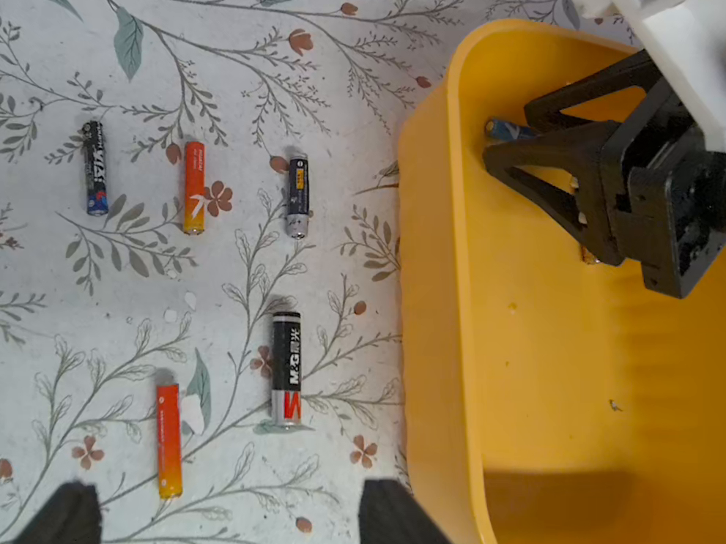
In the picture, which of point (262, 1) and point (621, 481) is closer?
point (262, 1)

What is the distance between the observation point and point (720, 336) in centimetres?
29.4

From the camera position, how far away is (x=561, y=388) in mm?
304

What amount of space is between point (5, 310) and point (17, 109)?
0.09 metres

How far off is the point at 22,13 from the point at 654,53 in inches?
10.73

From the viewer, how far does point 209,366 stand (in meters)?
0.22

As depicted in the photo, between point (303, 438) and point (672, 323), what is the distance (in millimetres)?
206

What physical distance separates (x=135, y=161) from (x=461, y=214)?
0.501 feet

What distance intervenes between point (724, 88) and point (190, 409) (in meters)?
0.23

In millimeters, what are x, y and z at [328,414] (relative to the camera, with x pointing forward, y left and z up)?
(248, 20, -64)

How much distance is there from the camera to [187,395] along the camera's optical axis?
218mm

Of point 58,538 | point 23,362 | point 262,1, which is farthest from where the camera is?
point 262,1

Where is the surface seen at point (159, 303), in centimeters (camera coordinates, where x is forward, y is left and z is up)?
(21.8, 9.6, -1.4)

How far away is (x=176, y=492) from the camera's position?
0.20 m

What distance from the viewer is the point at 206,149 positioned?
0.789ft

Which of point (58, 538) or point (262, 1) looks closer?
point (58, 538)

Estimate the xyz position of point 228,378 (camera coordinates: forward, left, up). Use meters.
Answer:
(0.228, 0.065, -0.047)

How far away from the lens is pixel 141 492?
0.666 ft

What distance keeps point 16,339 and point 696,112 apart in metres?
0.28

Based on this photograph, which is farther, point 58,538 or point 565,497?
point 565,497

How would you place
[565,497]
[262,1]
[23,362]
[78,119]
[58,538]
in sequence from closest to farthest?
[58,538]
[23,362]
[78,119]
[262,1]
[565,497]

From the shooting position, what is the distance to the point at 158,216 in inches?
8.82

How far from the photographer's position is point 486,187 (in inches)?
12.12
